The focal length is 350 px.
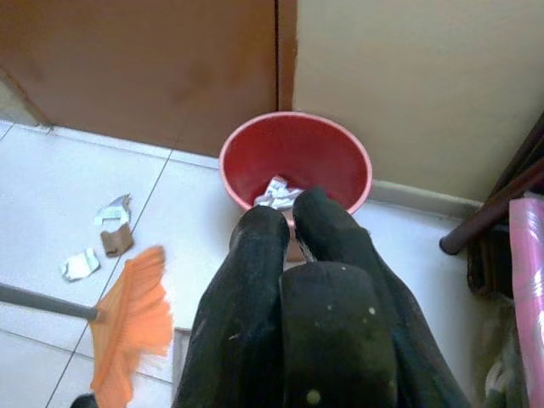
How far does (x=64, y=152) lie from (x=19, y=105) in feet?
0.623

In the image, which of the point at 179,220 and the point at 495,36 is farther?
the point at 179,220

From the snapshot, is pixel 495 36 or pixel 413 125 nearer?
pixel 495 36

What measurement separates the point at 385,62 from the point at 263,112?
301 mm

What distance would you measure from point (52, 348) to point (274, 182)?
652 millimetres

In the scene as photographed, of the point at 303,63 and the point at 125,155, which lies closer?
the point at 303,63

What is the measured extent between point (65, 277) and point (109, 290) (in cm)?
12.0

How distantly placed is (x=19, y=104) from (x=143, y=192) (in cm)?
48.4

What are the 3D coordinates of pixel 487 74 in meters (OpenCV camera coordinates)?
(0.349, -0.203, 0.560)

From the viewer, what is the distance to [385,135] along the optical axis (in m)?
0.744

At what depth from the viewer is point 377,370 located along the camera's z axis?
0.063m

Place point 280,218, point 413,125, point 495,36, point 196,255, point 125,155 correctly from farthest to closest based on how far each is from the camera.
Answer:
1. point 125,155
2. point 196,255
3. point 413,125
4. point 495,36
5. point 280,218

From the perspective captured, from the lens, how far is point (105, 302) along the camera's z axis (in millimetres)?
803

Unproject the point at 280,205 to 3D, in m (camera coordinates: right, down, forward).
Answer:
(0.019, 0.016, 0.886)

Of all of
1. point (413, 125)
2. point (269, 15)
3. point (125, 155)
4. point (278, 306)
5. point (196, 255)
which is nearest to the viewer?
point (278, 306)

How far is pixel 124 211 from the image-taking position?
92.3cm

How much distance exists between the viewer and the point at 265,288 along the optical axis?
0.063 meters

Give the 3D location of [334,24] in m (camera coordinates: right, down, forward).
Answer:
(0.100, -0.287, 0.564)

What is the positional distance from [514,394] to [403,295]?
723 mm

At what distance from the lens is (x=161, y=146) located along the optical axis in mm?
1048

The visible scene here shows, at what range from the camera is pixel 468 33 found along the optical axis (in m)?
0.514

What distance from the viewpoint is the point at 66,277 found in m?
0.853

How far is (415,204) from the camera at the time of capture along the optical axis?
2.972 feet
